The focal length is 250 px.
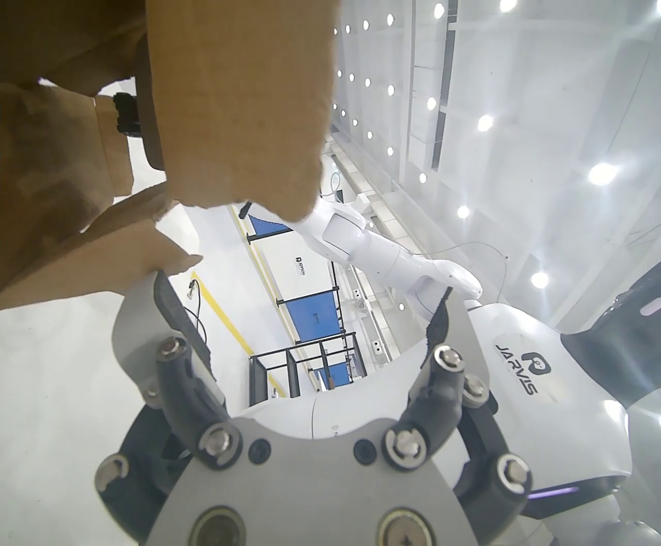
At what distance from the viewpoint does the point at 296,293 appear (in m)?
4.03

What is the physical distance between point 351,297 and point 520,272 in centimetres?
311.0

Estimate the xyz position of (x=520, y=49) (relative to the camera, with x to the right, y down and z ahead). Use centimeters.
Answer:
(250.7, -277.9, 268.8)

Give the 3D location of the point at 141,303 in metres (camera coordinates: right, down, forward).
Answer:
(-0.061, 0.009, 0.085)

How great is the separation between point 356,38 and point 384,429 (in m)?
7.73

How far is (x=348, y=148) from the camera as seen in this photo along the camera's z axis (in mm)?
6868

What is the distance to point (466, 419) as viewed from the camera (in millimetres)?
71

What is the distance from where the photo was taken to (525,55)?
2.66 m

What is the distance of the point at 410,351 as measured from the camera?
438 mm

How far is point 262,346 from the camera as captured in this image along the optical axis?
288.5cm

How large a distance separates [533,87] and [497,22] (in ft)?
3.27

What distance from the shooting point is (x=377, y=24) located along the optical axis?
4.65 meters

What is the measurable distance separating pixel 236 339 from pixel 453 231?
14.723 ft

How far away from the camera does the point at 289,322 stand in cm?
407.2

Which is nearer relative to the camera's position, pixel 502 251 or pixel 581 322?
pixel 581 322

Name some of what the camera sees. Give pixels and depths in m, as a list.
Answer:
- grey matt metal plate (321, 480): 0.053 m

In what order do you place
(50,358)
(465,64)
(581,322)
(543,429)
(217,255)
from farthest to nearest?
(465,64)
(581,322)
(217,255)
(543,429)
(50,358)

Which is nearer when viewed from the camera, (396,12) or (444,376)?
(444,376)
